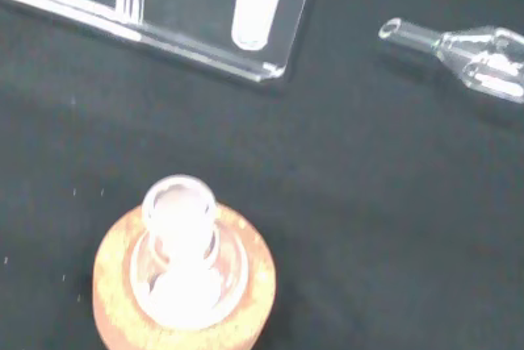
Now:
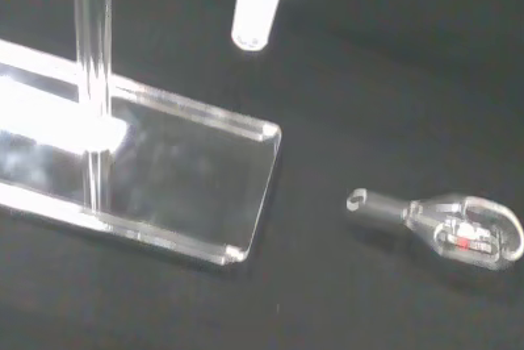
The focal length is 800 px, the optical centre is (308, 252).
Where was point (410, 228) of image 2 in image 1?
[441, 59]
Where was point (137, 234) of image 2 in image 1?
[173, 47]
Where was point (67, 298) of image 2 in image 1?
[107, 98]
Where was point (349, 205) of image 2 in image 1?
[382, 34]
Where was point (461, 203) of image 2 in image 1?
[493, 35]
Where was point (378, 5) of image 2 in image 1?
out of view
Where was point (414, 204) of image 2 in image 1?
[446, 35]
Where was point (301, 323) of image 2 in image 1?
[335, 138]
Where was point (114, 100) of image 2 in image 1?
out of view
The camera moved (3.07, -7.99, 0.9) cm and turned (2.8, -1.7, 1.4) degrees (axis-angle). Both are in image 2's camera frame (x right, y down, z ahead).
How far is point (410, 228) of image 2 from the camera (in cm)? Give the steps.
Same point in image 1: (441, 59)
Lens distortion: small
Without the rotation = (441, 59) rotated by (-2.8, 1.7, -1.4) degrees = (460, 96)
Parallax in y = 96 - 228 = -132 px
Pixels from centre = 96 - 252 = -156 px
Depth = (focal length * move down - pixels from centre * move ahead) / parallax = (800 * (-7.99) - (-156) * 0.9) / (-132) = (-6392 - (-140.4)) / (-132) = -6251.6 / (-132) = 47.4 cm
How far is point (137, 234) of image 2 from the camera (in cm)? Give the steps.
Same point in image 1: (173, 47)
Lens distortion: small
Without the rotation = (173, 47) rotated by (-2.8, 1.7, -1.4) degrees = (194, 92)
Parallax in y = 92 - 234 = -142 px
Pixels from centre = 92 - 252 = -160 px
Depth = (focal length * move down - pixels from centre * move ahead) / parallax = (800 * (-7.99) - (-160) * 0.9) / (-142) = (-6392 - (-144)) / (-142) = -6248 / (-142) = 44.0 cm
